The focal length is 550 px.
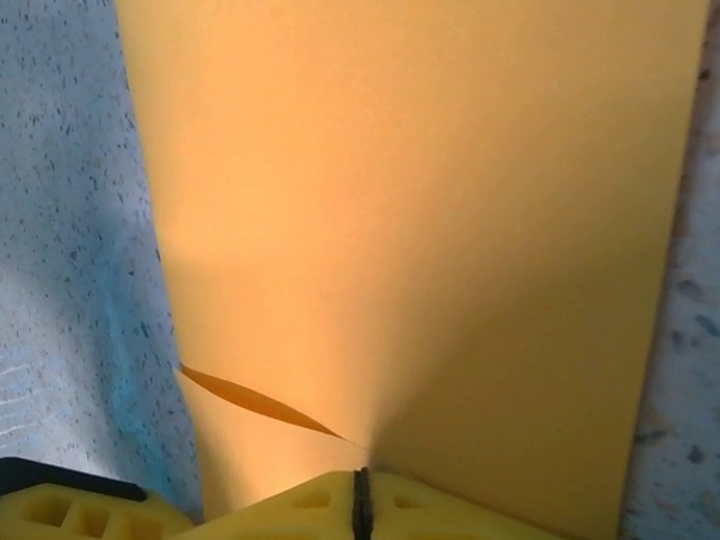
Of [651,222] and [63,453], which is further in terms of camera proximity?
[63,453]

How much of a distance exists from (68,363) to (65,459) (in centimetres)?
6.0

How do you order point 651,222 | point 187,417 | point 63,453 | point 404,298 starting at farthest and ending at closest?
point 63,453
point 187,417
point 404,298
point 651,222

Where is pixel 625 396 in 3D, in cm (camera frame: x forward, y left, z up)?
(6.0, -2.9, -1.4)

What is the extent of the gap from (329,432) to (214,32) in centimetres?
7.4

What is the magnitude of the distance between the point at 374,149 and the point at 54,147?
144 mm

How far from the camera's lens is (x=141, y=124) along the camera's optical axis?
5.05 inches

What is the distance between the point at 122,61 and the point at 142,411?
0.098 meters

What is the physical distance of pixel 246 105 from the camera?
0.317ft

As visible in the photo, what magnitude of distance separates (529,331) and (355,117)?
0.039 metres

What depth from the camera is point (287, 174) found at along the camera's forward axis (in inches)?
3.64

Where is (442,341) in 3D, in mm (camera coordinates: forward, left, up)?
(76, -11, -10)

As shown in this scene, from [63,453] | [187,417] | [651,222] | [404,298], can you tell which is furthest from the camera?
[63,453]

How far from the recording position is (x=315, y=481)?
0.268 ft

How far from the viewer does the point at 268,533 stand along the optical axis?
6.8cm

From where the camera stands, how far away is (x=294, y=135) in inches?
3.53

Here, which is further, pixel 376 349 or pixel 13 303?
pixel 13 303

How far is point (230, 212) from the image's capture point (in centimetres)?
10.6

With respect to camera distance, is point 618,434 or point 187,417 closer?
point 618,434

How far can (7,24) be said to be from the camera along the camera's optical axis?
0.618 ft

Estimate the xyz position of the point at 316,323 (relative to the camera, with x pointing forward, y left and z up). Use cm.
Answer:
(9.4, 0.7, -0.9)

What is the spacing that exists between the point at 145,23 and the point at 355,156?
0.067 meters

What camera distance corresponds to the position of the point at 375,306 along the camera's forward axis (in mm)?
84
